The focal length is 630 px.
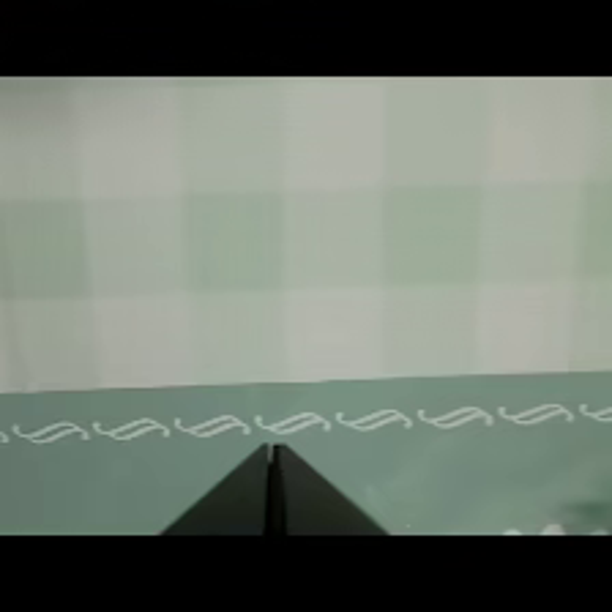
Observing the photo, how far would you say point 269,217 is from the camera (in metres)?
0.267

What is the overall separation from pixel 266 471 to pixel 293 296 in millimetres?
120

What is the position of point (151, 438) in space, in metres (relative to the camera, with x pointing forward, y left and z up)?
(0.296, 0.054, -0.047)

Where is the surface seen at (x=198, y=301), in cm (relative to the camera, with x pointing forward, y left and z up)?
(27.7, 3.0, 1.7)

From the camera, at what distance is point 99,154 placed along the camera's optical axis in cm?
25.8

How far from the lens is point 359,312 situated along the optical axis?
0.919 ft

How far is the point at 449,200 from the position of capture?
0.266 meters

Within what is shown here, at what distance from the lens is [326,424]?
0.295 meters

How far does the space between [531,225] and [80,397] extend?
215 millimetres

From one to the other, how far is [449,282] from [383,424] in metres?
0.073

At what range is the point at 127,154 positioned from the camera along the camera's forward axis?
25.8 centimetres

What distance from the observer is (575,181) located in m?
0.269

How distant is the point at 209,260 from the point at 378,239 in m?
0.074

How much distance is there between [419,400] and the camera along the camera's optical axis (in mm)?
293

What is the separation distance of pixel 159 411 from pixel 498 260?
16.7 cm

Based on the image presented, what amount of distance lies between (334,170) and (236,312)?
7.4 centimetres

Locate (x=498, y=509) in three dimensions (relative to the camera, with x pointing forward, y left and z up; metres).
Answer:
(0.305, -0.113, -0.083)

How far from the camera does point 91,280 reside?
0.898 ft
